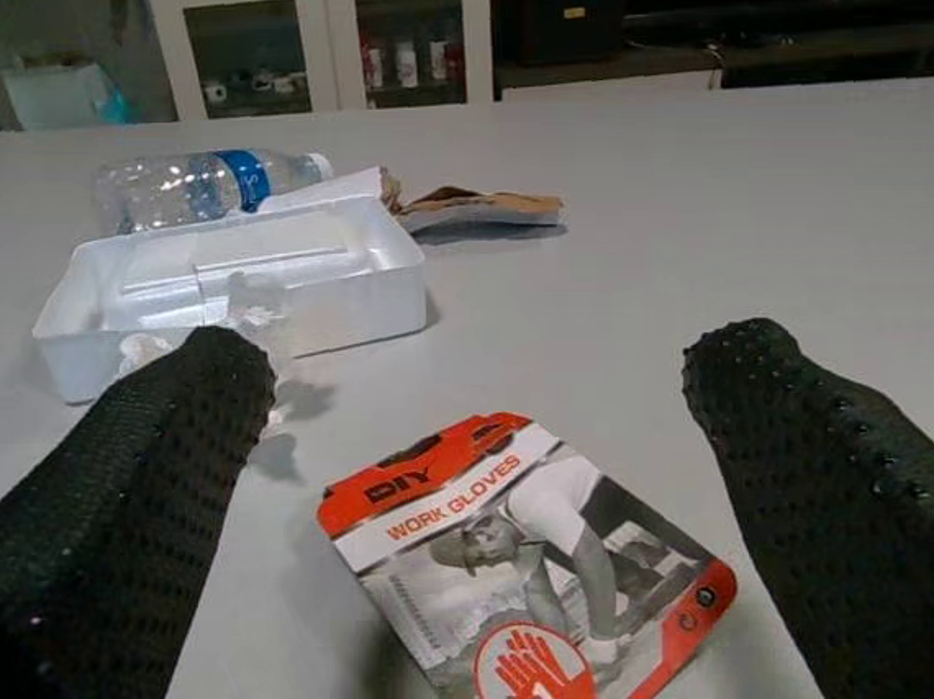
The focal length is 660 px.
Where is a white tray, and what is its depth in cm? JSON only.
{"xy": [323, 241], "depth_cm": 29.3}
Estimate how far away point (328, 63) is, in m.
1.373
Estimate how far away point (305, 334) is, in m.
0.265
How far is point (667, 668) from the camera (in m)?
0.141
